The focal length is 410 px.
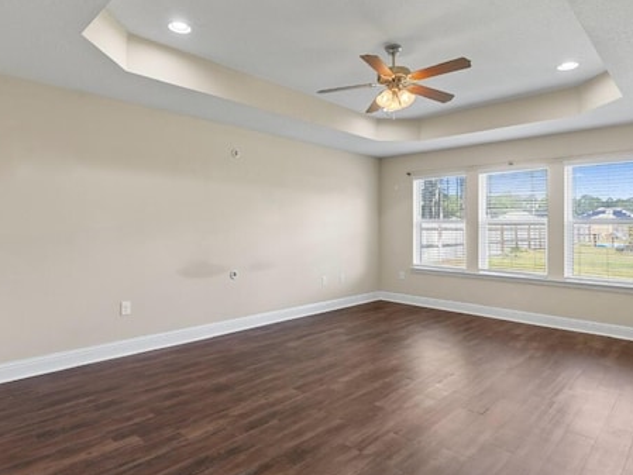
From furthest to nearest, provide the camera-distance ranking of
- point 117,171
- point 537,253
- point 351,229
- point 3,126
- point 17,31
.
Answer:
point 351,229, point 537,253, point 117,171, point 3,126, point 17,31

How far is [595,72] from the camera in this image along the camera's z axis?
3841 millimetres

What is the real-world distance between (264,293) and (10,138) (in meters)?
3.02

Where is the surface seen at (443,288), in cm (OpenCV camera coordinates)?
(192, 76, 623)

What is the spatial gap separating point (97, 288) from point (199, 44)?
236cm

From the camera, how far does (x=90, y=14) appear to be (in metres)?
2.46

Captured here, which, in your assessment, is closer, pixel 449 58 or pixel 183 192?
pixel 449 58

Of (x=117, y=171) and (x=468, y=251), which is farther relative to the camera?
(x=468, y=251)

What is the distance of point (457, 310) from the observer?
6.02m

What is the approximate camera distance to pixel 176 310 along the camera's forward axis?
14.6 ft

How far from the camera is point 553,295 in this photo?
203 inches

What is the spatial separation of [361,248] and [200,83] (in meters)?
3.82

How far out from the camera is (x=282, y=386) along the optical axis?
327 centimetres

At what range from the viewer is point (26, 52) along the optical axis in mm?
2953

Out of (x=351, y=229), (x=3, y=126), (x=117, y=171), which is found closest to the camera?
(x=3, y=126)

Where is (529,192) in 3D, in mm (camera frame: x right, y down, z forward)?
(2833, -603, 5424)

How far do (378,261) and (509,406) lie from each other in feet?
13.9

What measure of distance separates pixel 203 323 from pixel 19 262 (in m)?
1.85

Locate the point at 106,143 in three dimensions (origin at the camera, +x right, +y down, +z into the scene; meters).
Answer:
(-1.97, -0.89, 3.91)

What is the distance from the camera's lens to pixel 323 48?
11.1ft

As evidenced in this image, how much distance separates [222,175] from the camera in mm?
4805

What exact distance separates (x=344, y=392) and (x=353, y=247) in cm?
355

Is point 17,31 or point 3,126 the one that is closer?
point 17,31
